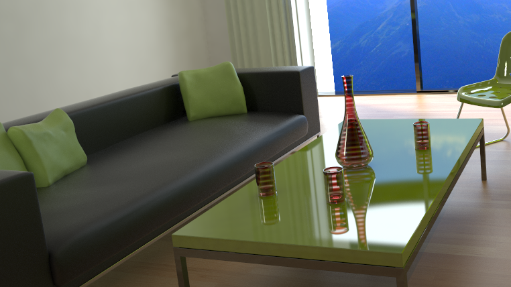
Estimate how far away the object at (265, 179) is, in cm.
233.4
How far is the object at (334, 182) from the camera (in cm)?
218.4
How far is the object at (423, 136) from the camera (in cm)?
277.1
